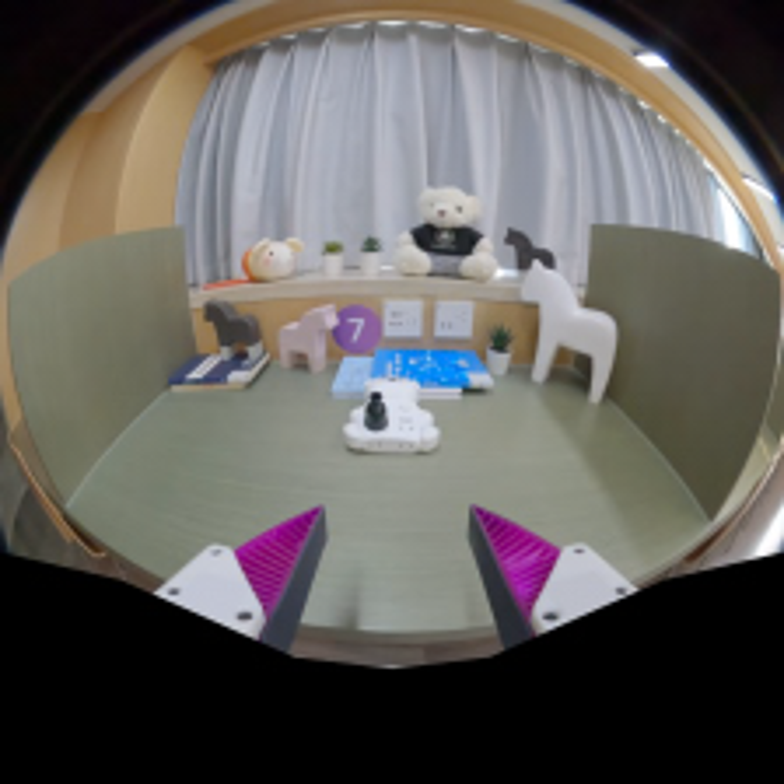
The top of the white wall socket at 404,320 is 137 mm above the table.
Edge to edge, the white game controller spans 113 mm.
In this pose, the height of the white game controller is 80 mm.
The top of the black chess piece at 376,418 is 80 mm above the table.
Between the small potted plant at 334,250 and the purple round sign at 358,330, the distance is 248 mm.
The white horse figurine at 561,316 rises 229 mm from the table.
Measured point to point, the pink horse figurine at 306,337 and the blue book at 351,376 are 132 mm apart.
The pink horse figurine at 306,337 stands 137 mm high.
